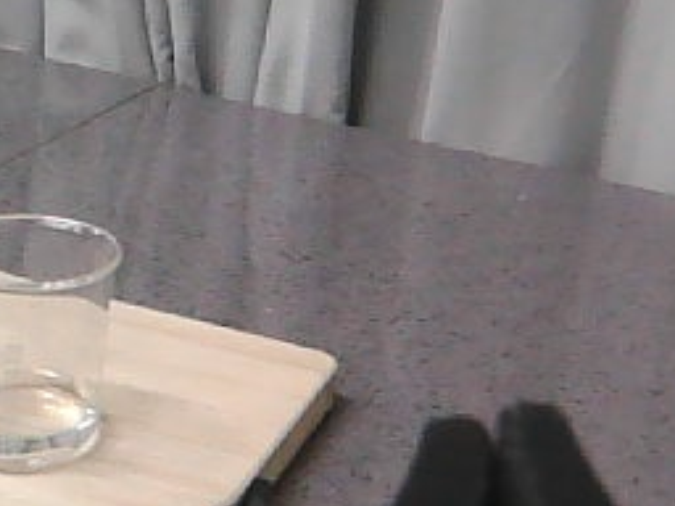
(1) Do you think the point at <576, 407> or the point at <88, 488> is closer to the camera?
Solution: The point at <88, 488>.
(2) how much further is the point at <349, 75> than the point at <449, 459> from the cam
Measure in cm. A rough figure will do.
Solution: 70 centimeters.
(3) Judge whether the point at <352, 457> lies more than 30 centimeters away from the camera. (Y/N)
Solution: Y.
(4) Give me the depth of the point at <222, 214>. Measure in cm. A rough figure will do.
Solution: 64 centimeters.
